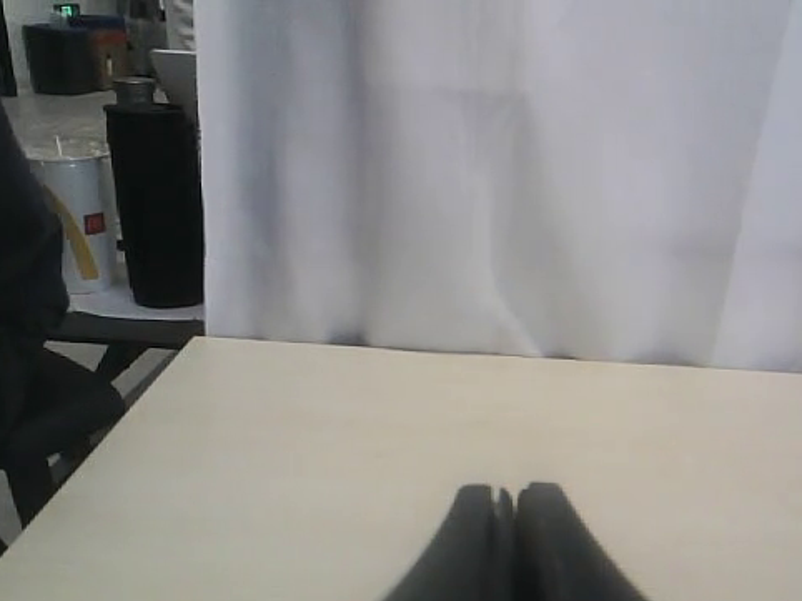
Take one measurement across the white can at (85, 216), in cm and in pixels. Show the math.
True span ~ 15.7 cm
Endpoints: (63, 140), (107, 287)
Span in pixels = sqrt((107 - 63)**2 + (287 - 140)**2) = 153 px
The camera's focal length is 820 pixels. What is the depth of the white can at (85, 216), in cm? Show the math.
Distance from the camera = focal length * true span / span in pixels = 820 * 15.7 / 153 = 84.1 cm
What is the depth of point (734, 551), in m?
0.469
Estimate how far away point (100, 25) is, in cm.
248.7
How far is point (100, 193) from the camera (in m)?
0.850
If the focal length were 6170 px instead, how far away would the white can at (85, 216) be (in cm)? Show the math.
Distance from the camera = focal length * true span / span in pixels = 6170 * 15.7 / 153 = 633.1 cm
